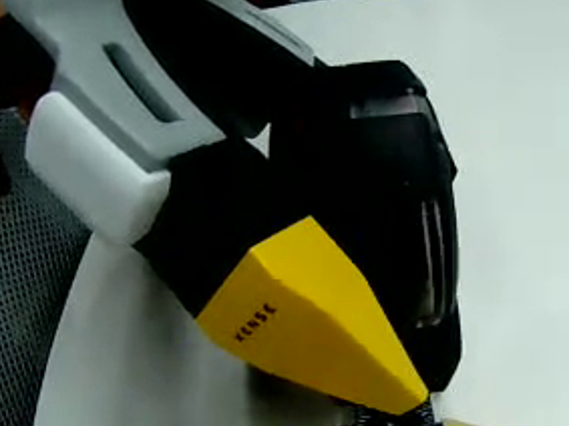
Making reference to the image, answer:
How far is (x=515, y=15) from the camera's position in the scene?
31.9 centimetres

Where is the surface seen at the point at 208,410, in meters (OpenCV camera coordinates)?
(-0.030, 0.068, 0.138)

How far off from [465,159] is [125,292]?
0.573ft

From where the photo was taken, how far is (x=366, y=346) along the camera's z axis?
3.21 inches

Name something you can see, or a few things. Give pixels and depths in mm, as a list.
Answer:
- case (378, 205): 92 mm

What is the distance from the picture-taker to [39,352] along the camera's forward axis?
0.187m

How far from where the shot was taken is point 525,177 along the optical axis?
177mm

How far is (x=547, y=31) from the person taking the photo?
28.9 cm

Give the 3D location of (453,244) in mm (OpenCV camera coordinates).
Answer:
(39, 7, 94)

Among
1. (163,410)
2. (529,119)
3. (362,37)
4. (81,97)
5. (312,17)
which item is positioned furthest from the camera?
(312,17)

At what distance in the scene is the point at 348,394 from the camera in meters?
0.088

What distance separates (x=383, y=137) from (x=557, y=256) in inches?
4.16

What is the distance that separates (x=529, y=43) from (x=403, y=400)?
30.6 cm

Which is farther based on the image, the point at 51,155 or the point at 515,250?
the point at 515,250

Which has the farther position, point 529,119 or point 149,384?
point 529,119

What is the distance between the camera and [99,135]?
0.244 ft

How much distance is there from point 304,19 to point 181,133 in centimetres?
34.4

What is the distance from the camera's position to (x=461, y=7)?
0.347 metres
